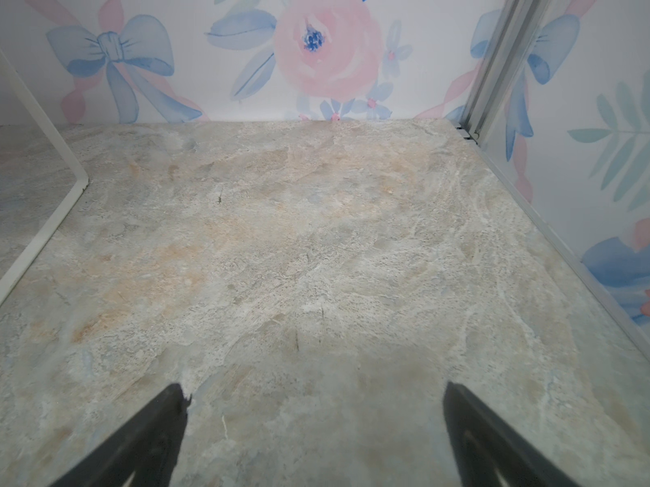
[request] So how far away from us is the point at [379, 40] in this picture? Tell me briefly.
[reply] It's 36.4 cm away.
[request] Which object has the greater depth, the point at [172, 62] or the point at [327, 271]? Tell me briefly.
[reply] Farther: the point at [172, 62]
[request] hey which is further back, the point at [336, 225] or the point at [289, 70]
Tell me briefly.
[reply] The point at [289, 70] is further away.
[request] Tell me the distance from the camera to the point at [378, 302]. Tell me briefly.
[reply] Roughly 21.2 cm from the viewpoint.
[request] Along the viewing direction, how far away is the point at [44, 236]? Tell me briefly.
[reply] About 23.1 cm from the camera.
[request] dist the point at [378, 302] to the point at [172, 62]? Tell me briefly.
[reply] Approximately 38.4 cm.
